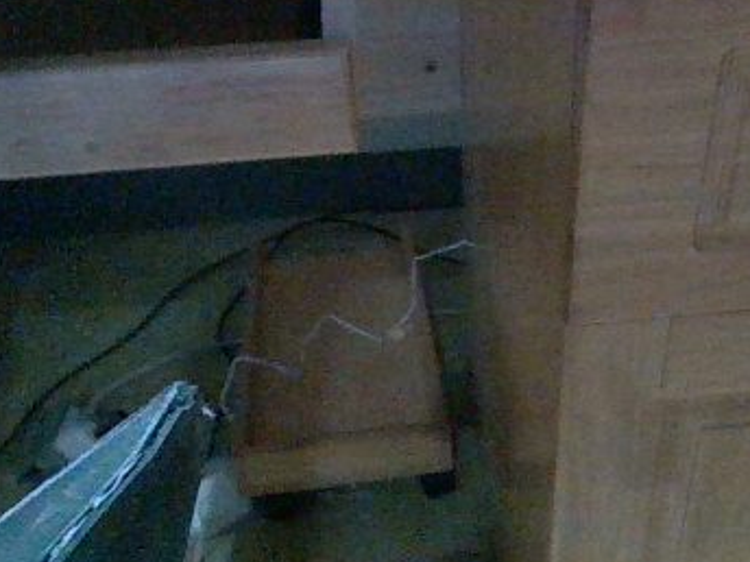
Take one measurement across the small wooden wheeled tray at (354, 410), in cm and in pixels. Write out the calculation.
Real size ≈ 22.8 cm
Opposite edges: (240, 368), (432, 342)
Size in the image = √((432 − 240)² + (368 − 342)²) = 194 px
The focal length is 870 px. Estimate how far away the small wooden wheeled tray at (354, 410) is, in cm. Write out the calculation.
Depth = focal length × real size ÷ size in the image = 870 × 22.8 ÷ 194 = 102.2 cm
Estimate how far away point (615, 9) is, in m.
0.364
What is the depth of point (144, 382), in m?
1.116
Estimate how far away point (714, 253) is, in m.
0.445
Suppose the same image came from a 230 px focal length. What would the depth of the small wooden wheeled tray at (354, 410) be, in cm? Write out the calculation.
Depth = focal length × real size ÷ size in the image = 230 × 22.8 ÷ 194 = 27.0 cm
